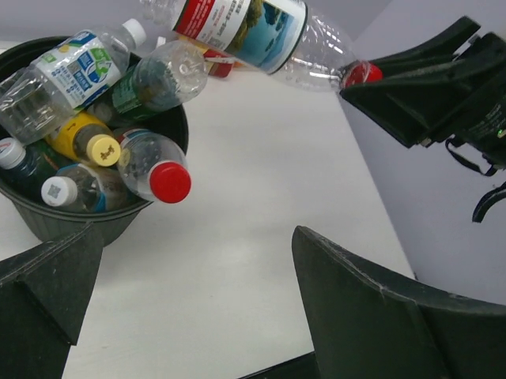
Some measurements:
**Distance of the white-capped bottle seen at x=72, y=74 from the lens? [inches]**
14.5 inches

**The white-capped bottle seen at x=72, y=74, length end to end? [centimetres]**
19.7 centimetres

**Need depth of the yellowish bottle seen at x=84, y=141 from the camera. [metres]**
0.350 metres

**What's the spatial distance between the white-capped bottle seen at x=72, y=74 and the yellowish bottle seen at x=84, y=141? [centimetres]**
8.1 centimetres

